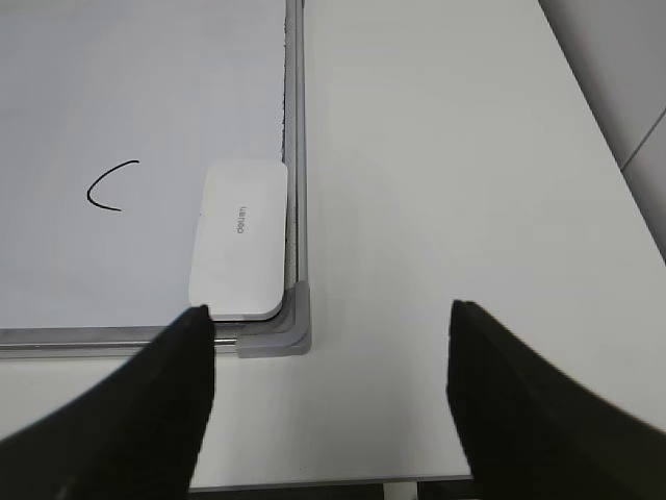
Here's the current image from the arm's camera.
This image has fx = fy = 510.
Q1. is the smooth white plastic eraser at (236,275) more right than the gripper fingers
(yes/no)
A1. no

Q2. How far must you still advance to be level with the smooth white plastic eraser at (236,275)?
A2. 19.5cm or so.

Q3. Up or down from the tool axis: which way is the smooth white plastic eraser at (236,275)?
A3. It's down.

